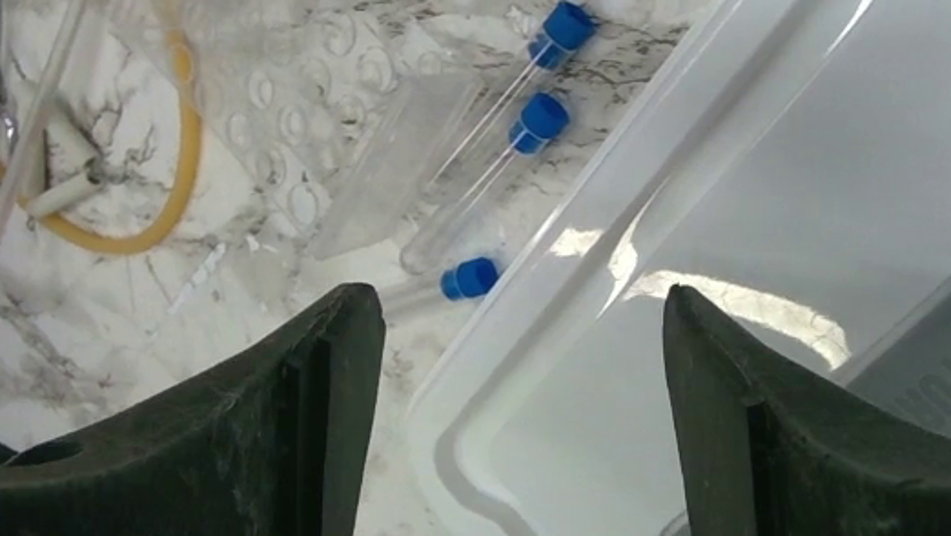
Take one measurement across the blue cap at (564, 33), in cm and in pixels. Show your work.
Real size: about 2.1 cm
Edges: (541, 67), (582, 9)
Size in pixels = sqrt((582 - 541)^2 + (67 - 9)^2) = 71 px
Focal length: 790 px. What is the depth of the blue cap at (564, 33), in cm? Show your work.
Distance = focal length * real size / size in pixels = 790 * 2.1 / 71 = 23.4 cm
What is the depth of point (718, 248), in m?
0.224
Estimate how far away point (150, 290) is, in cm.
37.6
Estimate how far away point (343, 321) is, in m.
0.122
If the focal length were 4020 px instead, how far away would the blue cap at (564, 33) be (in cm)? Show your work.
Distance = focal length * real size / size in pixels = 4020 * 2.1 / 71 = 118.9 cm
